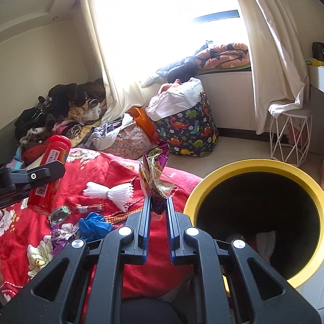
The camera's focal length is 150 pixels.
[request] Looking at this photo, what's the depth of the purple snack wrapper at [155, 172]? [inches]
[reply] Close to 5 inches.
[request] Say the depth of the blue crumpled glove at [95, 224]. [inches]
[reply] The depth is 9 inches.
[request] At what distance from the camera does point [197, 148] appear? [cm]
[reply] 122 centimetres from the camera.
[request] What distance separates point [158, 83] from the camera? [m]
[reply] I'd say 1.55 metres.
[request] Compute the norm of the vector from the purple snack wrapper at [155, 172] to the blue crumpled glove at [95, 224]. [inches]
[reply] roughly 7 inches
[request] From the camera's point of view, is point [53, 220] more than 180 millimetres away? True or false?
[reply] true
